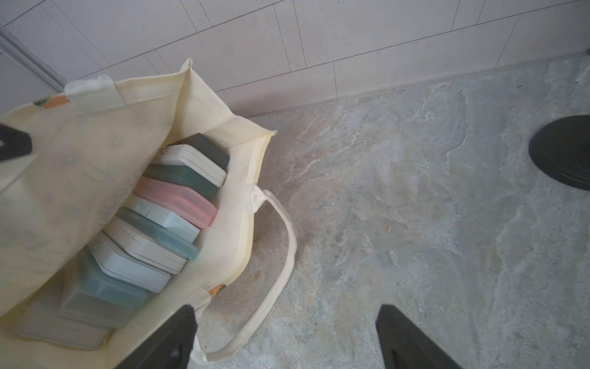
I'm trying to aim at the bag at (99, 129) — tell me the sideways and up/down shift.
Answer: 19.9 centimetres left, 4.7 centimetres up.
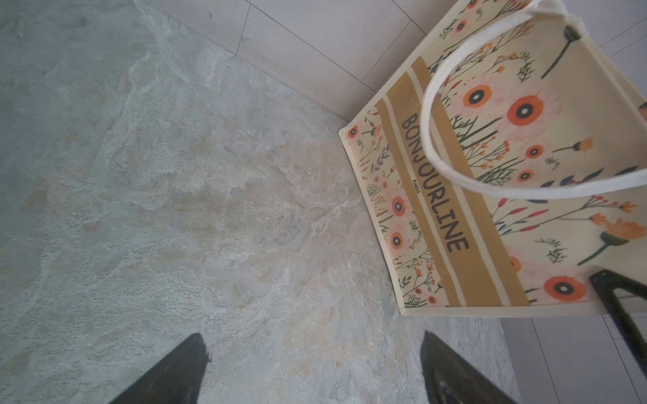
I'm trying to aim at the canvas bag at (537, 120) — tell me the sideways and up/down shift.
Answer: 24.4 centimetres right, 6.1 centimetres up.
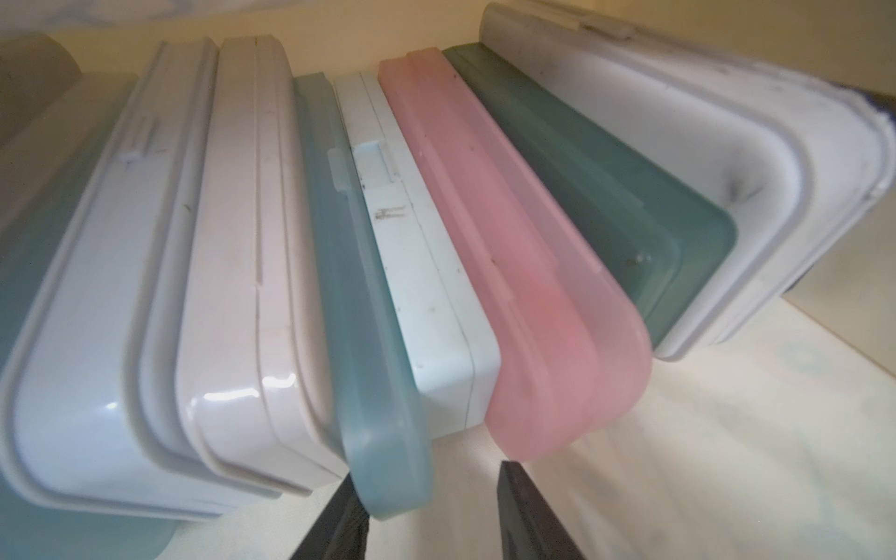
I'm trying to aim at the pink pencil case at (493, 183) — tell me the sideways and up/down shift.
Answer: 1.9 centimetres right, 7.1 centimetres up.
